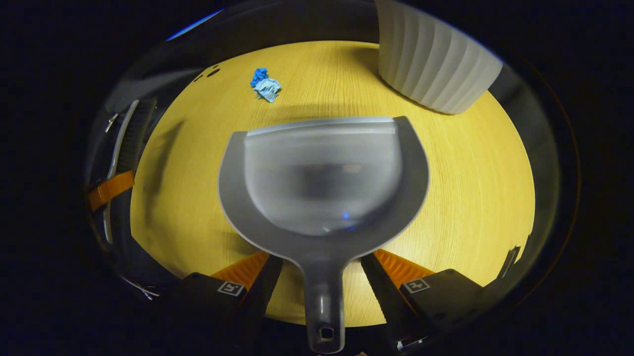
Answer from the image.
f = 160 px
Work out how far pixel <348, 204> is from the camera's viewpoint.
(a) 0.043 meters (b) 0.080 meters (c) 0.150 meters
c
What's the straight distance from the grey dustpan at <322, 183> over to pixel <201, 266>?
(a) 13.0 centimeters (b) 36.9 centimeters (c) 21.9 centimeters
c
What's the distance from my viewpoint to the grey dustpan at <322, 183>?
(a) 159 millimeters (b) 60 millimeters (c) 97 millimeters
a
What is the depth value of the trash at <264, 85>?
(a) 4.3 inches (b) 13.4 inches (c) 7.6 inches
c
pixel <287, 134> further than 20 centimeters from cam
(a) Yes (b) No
b
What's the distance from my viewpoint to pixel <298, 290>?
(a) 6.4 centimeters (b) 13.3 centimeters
b
